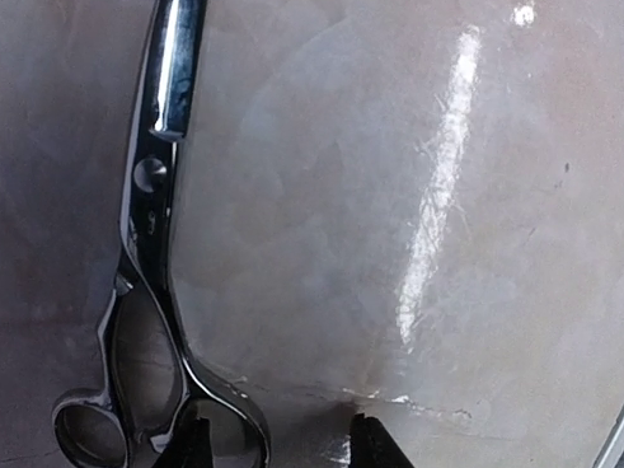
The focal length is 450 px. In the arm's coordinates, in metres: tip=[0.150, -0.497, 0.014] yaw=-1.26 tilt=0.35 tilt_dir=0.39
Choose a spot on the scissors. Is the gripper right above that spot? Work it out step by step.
Scissors: pixel (162, 113)
Spot straight below the gripper: (280, 424)
Offset right in the picture ≈ -0.023 m
Offset up in the picture ≈ 0.072 m
Picture right, in the arm's axes = (cos(yaw), sin(yaw)) = (cos(-1.26), sin(-1.26)) = (0.306, -0.952)
Picture up, in the arm's axes = (-sin(yaw), cos(yaw)) = (0.952, 0.306)
Move = offset right × picture right + offset up × picture up = -0.023 × (0.306, -0.952) + 0.072 × (0.952, 0.306) = (0.062, 0.044) m
Target = tip + move = (0.150, -0.497) + (0.062, 0.044) = (0.212, -0.453) m
Distance to move = √(0.062² + 0.044²) = 0.076 m
Lined up (within 0.02 m)? 0.076 ≥ 0.02, so no
